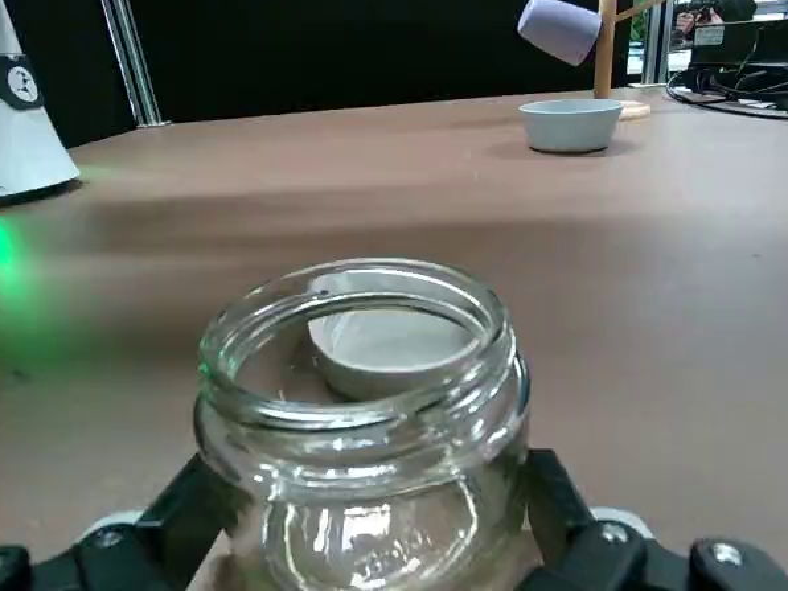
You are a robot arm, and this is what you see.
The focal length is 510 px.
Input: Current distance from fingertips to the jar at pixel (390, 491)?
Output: 0.044 m
